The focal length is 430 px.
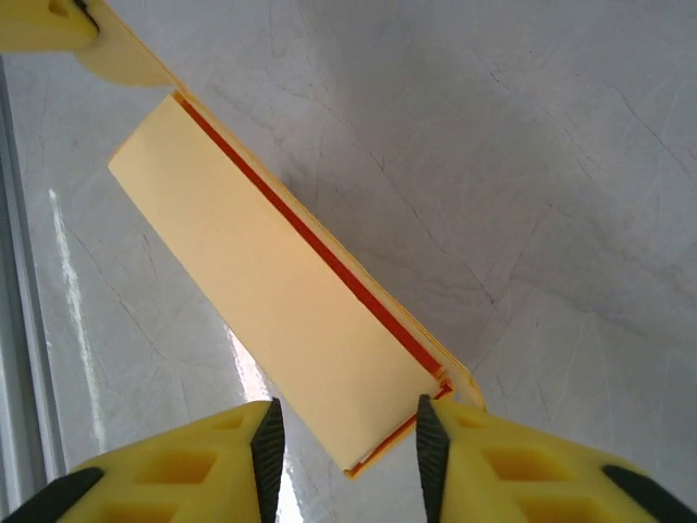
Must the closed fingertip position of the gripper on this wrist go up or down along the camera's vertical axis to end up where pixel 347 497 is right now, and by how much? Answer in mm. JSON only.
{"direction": "down", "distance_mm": 86}

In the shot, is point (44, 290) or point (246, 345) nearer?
point (246, 345)

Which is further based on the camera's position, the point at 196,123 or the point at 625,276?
the point at 625,276

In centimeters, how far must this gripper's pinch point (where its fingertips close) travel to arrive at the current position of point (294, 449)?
15.7

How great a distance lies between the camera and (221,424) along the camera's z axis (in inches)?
3.11

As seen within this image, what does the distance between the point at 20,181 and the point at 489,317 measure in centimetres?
35.1

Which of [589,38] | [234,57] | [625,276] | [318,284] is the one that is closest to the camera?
[318,284]

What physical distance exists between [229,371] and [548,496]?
218 mm

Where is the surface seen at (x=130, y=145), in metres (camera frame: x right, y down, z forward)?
(-0.083, -0.045, 0.165)

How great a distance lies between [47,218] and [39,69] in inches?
5.13

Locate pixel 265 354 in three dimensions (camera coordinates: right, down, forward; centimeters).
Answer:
(-2.5, 2.9, 13.4)

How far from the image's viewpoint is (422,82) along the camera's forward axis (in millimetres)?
251

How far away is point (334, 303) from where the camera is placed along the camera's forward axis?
12.9cm

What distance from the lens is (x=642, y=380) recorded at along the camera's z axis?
0.20m

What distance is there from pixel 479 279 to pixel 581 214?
6.0cm

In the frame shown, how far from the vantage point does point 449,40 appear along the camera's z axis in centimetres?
25.1

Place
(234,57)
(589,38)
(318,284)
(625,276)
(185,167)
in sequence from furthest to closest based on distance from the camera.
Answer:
(234,57) → (589,38) → (625,276) → (185,167) → (318,284)

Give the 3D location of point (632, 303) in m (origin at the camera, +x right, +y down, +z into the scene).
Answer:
(0.137, 0.019, 0.201)

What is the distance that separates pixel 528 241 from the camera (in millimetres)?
219

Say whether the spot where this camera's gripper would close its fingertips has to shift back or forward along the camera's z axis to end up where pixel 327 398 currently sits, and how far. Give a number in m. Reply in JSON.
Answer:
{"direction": "forward", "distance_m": 0.033}

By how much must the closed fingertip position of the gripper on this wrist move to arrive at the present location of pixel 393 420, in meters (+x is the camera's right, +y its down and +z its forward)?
(0.013, 0.009, 0.027)

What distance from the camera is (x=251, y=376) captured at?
0.25 meters

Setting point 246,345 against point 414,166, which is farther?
point 414,166

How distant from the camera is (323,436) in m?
0.12

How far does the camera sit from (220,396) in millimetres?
250

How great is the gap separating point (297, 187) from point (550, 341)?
0.16 m

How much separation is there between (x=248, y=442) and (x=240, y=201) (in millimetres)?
92
